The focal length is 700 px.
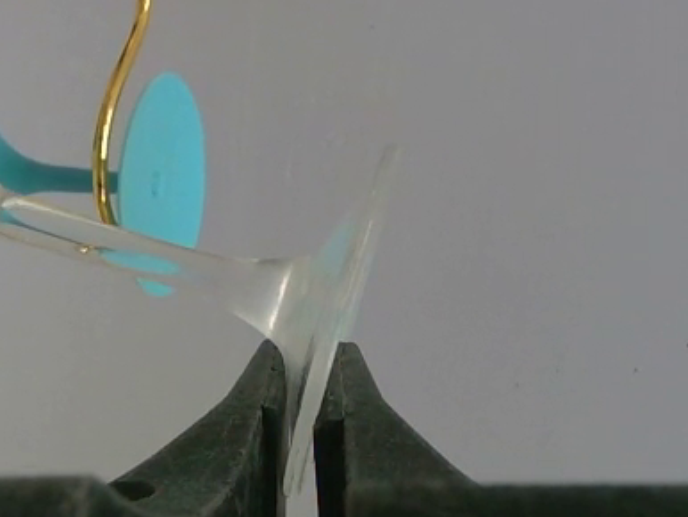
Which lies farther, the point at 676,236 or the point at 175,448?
the point at 676,236

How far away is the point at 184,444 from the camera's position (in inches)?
3.45

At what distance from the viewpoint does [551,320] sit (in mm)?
385

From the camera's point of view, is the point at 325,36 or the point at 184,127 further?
the point at 325,36

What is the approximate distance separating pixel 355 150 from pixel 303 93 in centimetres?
4.5

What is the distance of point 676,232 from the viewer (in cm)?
37.1

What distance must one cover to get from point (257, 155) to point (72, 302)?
14.6 centimetres

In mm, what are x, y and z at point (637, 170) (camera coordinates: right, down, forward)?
(156, -47, 374)

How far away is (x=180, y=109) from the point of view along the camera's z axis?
24.4 centimetres

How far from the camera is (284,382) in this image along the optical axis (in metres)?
0.111

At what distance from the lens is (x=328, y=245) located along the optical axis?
40.3 cm

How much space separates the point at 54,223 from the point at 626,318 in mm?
323

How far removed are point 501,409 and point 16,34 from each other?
367 millimetres

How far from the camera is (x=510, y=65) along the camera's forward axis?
15.19 inches

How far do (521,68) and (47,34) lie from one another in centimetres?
28.4

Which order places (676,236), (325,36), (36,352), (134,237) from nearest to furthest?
(134,237)
(676,236)
(325,36)
(36,352)

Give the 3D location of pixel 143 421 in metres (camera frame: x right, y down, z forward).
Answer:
(-0.121, 0.099, 0.423)

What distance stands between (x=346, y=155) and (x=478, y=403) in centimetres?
15.8

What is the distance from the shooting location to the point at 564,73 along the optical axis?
1.249ft

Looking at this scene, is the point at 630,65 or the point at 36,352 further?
the point at 36,352

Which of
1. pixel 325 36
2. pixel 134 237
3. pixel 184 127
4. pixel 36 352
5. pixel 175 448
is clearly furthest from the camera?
pixel 36 352

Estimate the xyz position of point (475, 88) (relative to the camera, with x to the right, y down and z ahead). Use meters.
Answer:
(0.073, -0.094, 0.389)

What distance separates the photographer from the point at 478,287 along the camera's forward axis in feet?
1.286
